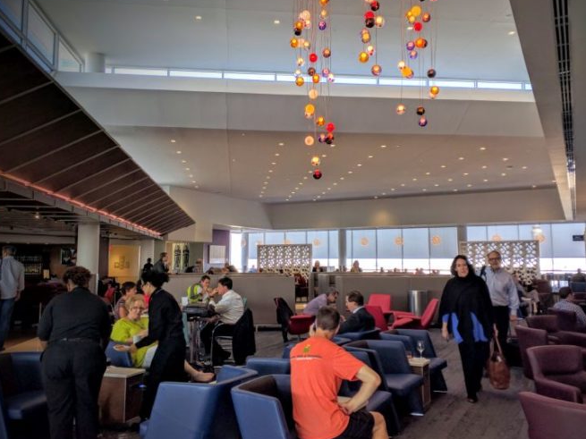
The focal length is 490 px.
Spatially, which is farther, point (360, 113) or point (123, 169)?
point (360, 113)

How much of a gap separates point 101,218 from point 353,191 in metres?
14.5

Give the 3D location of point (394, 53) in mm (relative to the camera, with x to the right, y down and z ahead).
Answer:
(2470, -4067, 11983)

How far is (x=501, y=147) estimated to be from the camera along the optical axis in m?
13.6

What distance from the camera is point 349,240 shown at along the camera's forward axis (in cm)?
2762

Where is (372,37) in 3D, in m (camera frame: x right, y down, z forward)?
(1.81, -4.16, 11.15)

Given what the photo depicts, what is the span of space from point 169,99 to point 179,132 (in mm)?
1149

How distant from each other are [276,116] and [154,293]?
7996 mm

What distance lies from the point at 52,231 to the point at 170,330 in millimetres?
12287

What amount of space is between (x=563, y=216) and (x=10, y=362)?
75.7 ft

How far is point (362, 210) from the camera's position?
25.6m

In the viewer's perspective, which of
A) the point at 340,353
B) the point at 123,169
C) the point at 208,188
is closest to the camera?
the point at 340,353

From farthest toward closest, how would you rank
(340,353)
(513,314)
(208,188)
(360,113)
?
(208,188) → (360,113) → (513,314) → (340,353)

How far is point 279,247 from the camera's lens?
810 inches

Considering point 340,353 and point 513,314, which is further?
point 513,314

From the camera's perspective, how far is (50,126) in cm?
579

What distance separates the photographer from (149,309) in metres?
4.27

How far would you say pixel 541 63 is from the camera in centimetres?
512

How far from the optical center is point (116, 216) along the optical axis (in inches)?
438

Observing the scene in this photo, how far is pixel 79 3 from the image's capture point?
9.52 meters

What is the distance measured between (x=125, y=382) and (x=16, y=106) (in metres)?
2.99

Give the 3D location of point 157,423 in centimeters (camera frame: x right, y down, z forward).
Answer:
(-88, 132, 319)

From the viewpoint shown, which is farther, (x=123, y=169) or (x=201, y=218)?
(x=201, y=218)
